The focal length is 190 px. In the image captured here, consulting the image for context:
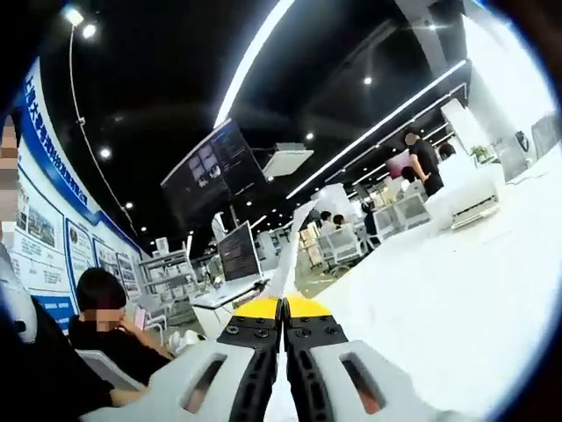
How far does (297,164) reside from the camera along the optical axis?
149.06 inches

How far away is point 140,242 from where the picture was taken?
4.381 m

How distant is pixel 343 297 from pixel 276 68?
2484 millimetres

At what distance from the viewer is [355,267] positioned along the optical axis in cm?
81.4

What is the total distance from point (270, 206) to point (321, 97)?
362.6 cm

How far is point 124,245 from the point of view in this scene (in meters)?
2.893

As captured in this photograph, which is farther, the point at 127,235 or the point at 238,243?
the point at 127,235

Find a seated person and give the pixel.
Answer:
[111, 325]

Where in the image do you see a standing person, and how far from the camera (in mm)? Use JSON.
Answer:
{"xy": [423, 162], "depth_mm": 1562}

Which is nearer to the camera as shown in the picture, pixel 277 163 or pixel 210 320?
pixel 210 320

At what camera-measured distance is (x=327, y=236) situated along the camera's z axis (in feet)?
10.039

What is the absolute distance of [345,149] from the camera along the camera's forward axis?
166.20 inches

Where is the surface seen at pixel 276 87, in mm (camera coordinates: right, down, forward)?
(-74, -1738, 2126)

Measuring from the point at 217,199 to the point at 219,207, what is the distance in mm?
40

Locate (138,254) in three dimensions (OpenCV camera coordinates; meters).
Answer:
(-3.920, 1.119, 3.861)

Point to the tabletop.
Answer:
[457, 290]

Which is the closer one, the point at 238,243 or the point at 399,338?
the point at 399,338

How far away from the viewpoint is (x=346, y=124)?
11.163 feet

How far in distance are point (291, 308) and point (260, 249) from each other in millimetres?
5233

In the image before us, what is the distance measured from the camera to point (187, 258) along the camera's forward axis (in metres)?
4.138
